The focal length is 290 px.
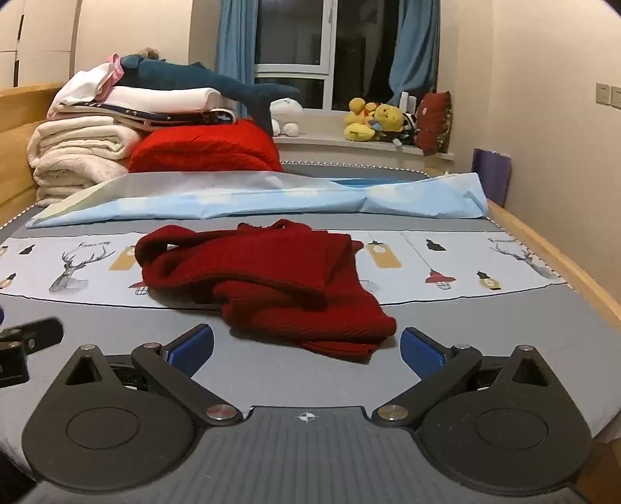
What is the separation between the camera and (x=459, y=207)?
96.1 centimetres

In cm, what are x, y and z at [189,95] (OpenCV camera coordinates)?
(-46.4, -63.4, 92.3)

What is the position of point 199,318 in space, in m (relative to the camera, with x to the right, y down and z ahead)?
(-0.188, 0.100, 0.466)

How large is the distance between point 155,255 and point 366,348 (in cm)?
44.8

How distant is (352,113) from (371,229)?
3.700ft

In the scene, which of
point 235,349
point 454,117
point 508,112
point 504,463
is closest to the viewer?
point 504,463

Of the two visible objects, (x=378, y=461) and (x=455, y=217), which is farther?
(x=455, y=217)

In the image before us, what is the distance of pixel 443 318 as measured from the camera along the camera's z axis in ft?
1.609

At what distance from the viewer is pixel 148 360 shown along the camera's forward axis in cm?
7.6

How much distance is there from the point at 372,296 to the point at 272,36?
2.313 meters

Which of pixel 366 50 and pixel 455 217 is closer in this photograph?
pixel 455 217

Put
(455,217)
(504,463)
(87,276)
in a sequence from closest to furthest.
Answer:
(504,463) → (87,276) → (455,217)

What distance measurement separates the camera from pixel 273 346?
0.425 meters

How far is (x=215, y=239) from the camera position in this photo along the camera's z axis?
56.5 centimetres

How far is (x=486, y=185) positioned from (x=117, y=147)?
1.742 meters

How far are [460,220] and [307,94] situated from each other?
5.876ft

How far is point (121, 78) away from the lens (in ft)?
2.935

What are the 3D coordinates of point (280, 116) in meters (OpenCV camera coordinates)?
(-0.160, -0.779, 1.436)

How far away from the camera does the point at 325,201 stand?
93.6 cm

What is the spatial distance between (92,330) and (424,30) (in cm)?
253.1

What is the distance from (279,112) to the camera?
56.04 inches

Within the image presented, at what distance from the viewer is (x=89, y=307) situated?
451mm

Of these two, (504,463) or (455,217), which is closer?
(504,463)
